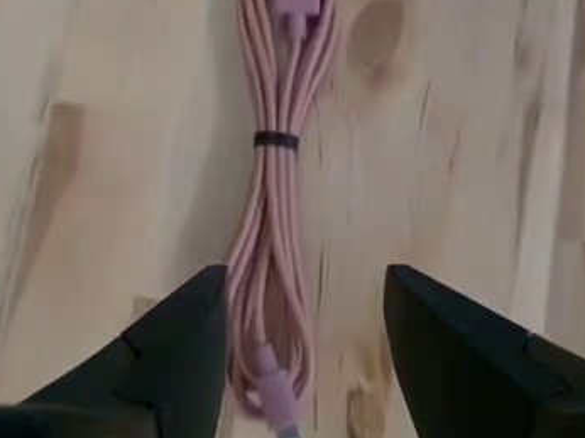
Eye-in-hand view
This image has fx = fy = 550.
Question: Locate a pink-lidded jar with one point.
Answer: I can't answer that: there isn't a pink-lidded jar in the photo.

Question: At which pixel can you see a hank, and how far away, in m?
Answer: <278, 176>, 0.178 m

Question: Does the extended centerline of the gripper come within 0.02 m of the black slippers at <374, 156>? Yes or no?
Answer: No black slippers in view, so I can't say.

